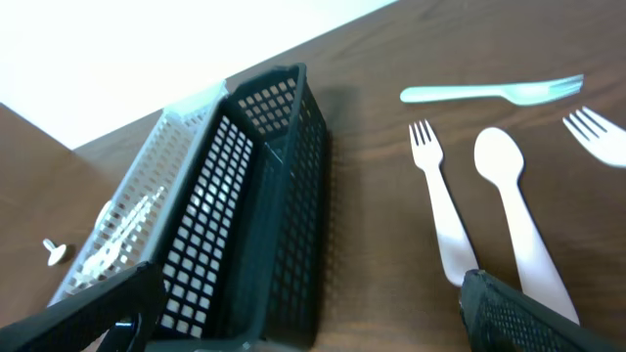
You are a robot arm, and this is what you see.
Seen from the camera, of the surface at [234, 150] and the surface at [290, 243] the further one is the surface at [234, 150].
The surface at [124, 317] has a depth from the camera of 0.078 m.
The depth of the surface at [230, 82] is 0.665 m.
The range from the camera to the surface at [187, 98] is 0.453 m.
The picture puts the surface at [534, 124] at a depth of 0.266 m.
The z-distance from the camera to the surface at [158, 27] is 0.619 m.
